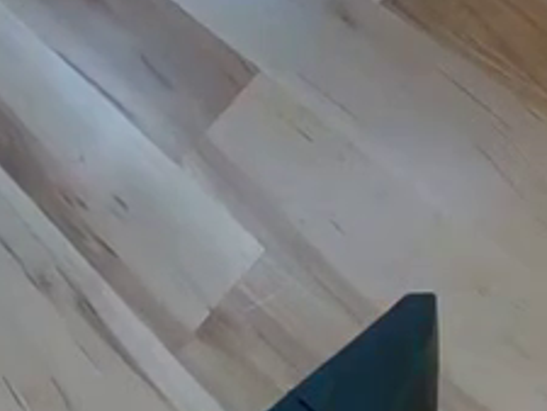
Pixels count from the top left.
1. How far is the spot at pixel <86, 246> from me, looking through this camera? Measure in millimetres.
298 mm.
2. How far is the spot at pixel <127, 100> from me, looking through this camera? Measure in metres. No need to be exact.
0.31 m.
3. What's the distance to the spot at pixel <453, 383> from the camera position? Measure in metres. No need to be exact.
0.22 m.
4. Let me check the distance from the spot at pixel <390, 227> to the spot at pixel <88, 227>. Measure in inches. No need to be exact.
4 in.
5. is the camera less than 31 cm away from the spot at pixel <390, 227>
Yes.
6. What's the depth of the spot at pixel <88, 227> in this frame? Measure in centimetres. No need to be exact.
30 cm.
